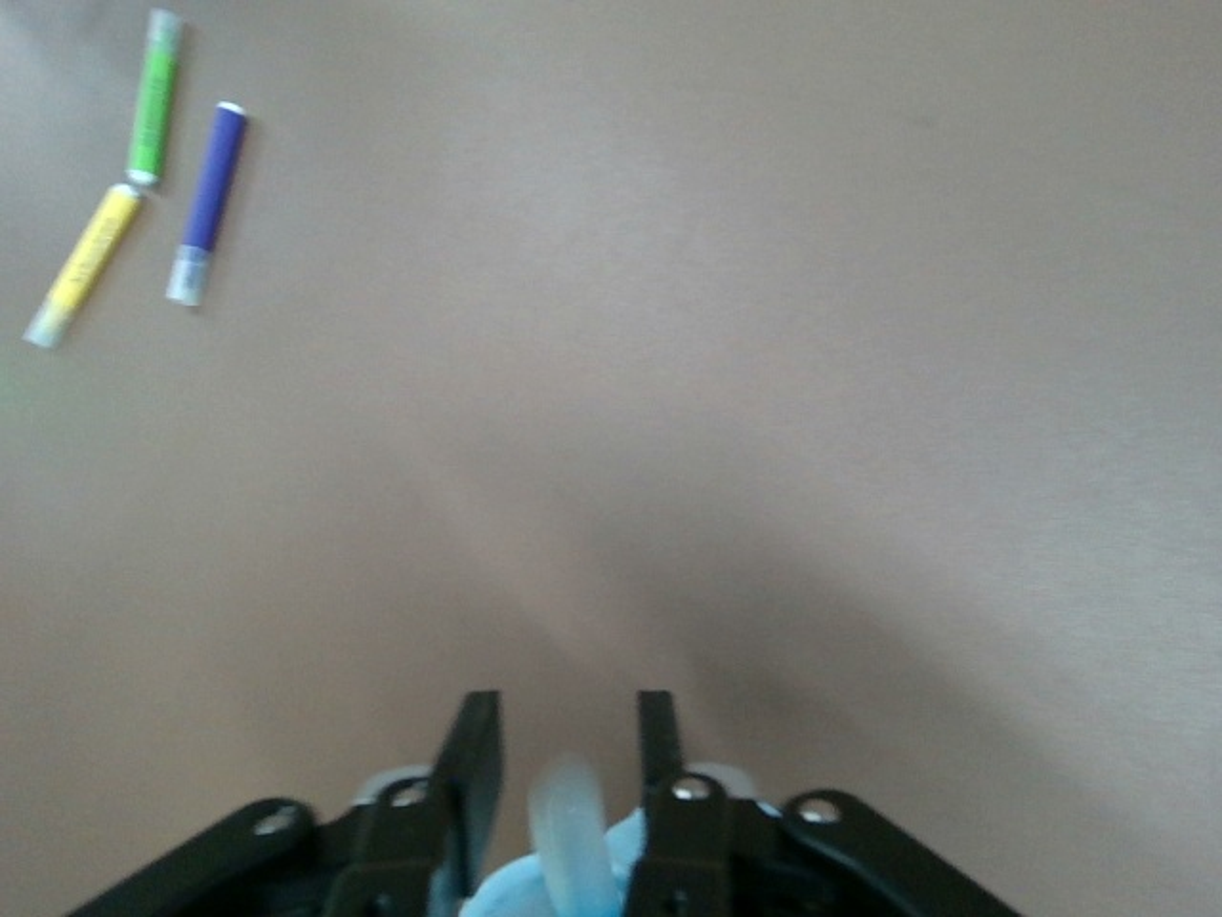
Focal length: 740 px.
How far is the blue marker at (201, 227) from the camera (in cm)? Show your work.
Real span ≈ 13.1 cm
Opposite edges: (181, 302), (235, 106)
Apparent span = √((235 − 181)² + (302 − 106)²) = 203 px
Distance = focal length × real span ÷ apparent span = 740 × 13.1 ÷ 203 = 47.8 cm
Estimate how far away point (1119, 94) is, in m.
0.249
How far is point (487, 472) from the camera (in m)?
0.339
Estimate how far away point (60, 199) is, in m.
0.568
